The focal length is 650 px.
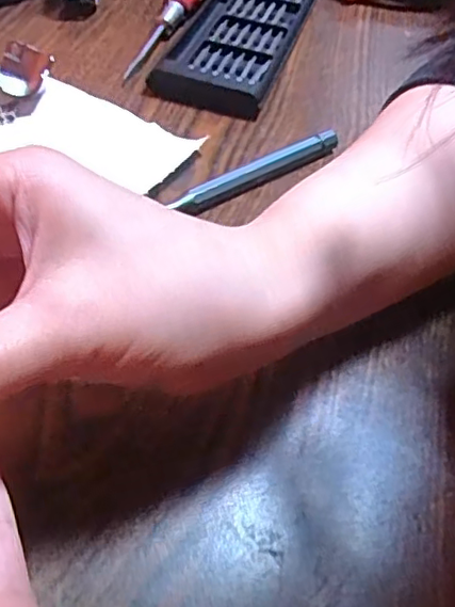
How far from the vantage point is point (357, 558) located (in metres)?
0.205

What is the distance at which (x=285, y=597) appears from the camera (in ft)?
0.644

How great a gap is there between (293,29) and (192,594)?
33.4 centimetres

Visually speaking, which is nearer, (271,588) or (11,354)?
(11,354)

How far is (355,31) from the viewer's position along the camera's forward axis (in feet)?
1.394

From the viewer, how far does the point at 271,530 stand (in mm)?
206

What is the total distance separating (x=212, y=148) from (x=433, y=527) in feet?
0.653

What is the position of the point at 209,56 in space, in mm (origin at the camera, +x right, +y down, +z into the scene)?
(-11, -143, 365)

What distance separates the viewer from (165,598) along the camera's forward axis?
0.191 metres

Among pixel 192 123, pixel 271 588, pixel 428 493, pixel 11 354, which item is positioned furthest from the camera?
pixel 192 123

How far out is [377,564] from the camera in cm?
20.5

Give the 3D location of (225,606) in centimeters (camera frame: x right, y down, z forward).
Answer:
(-0.1, 8.7, 19.3)

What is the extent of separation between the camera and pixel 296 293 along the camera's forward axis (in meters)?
0.183

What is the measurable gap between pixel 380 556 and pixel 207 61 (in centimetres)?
27.1

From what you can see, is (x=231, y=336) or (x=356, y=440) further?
(x=356, y=440)

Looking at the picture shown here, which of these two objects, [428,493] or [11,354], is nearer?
[11,354]

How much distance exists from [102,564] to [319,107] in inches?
10.64

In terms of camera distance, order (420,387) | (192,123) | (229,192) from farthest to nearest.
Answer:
(192,123)
(229,192)
(420,387)

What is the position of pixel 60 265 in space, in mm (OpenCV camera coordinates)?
(-42, -10, 158)

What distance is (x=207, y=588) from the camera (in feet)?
0.639

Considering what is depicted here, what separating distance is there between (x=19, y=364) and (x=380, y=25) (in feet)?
1.267

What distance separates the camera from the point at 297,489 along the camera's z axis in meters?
0.216

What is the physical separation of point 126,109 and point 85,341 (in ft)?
0.735
